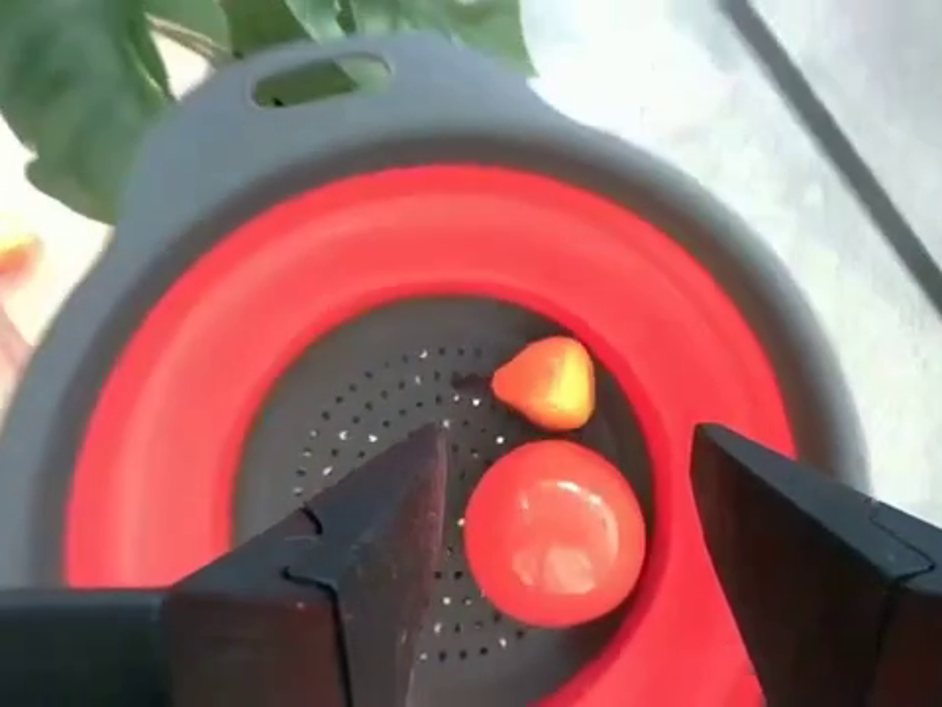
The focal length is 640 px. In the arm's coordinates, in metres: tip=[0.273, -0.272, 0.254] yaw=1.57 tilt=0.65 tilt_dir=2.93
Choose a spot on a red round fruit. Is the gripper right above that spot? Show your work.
Red round fruit: at (556, 531)
Going straight down, the gripper lands at: (516, 487)
Error right in the image ≈ 0.011 m
Error up in the image ≈ -0.012 m
Image right, in the arm's axes = (cos(yaw), sin(yaw)) = (cos(1.57), sin(1.57)) = (0.001, 1.000)
Image up, in the arm's axes = (-sin(yaw), cos(yaw)) = (-1.000, 0.001)
Move = error right × image right + error up × image up = 0.011 × (0.001, 1.000) + (-0.012) × (-1.000, 0.001) = (0.012, 0.011) m
Goal = tip + move = (0.273, -0.272) + (0.012, 0.011) = (0.285, -0.261) m
Length of the move = √(0.012² + 0.011²) = 0.016 m
Lined up (within 0.02 m)? 0.016 < 0.02, so yes
